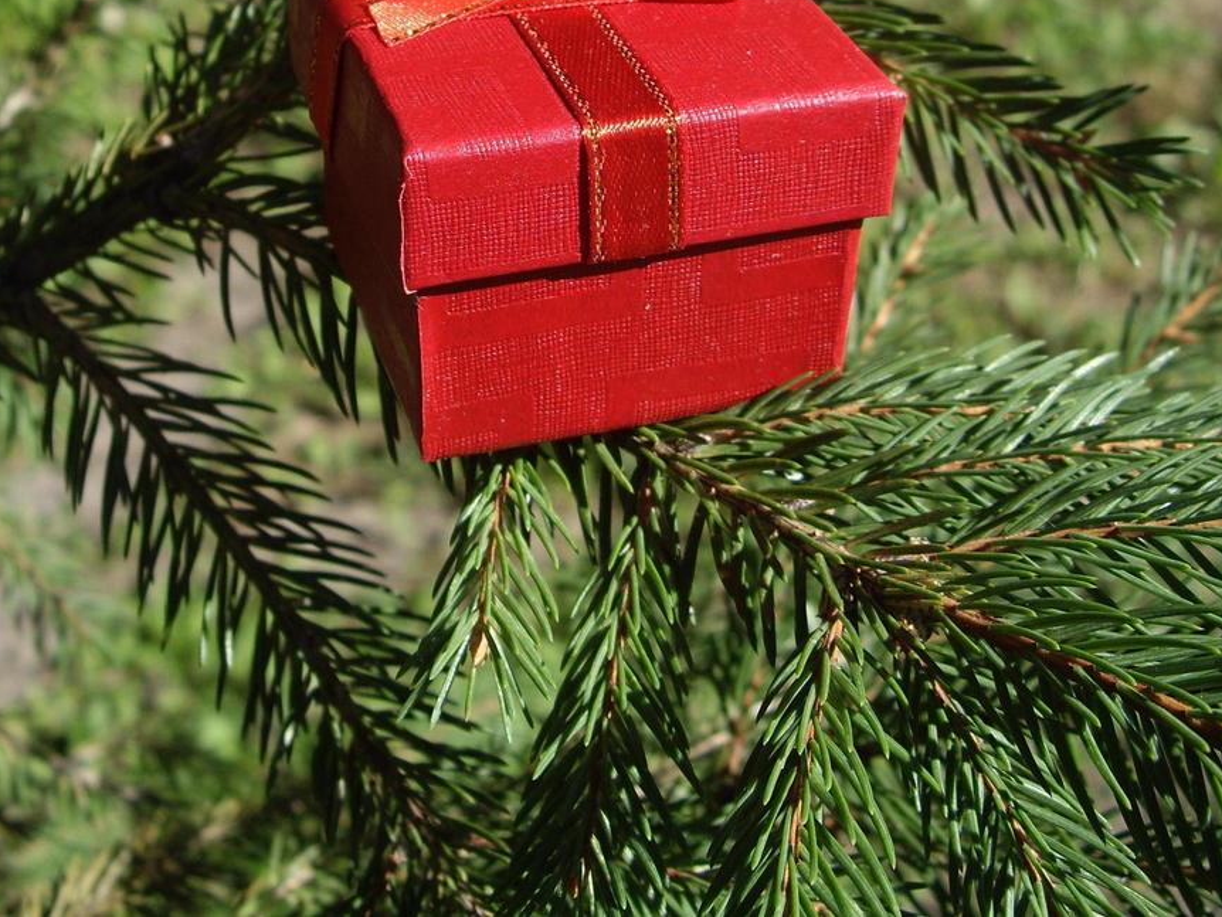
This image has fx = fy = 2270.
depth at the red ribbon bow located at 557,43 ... 0.20 m
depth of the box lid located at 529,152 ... 0.19 m
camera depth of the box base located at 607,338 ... 0.21 m
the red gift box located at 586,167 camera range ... 0.20 m
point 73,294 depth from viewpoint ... 0.22 m
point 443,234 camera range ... 0.19 m
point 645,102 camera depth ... 0.20 m
